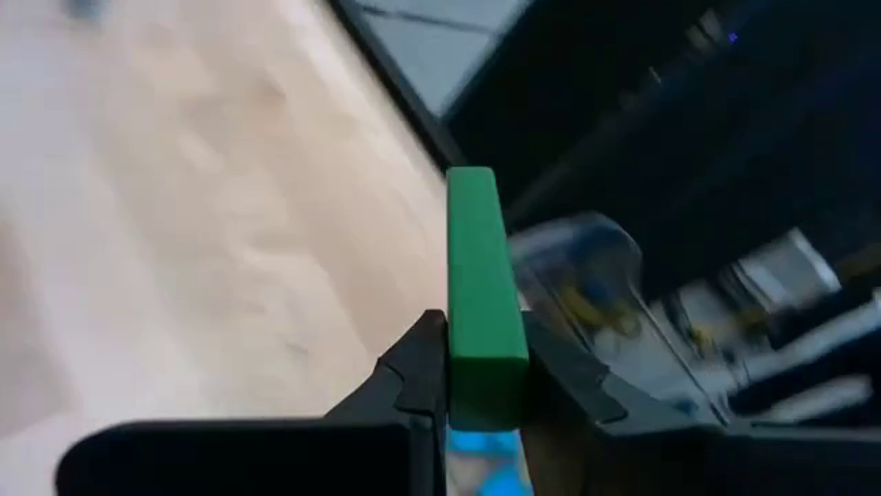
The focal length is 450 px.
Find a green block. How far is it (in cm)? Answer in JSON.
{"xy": [487, 338], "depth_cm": 8.3}
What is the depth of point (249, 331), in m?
0.251
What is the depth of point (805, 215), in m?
1.140
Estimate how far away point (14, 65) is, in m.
0.260
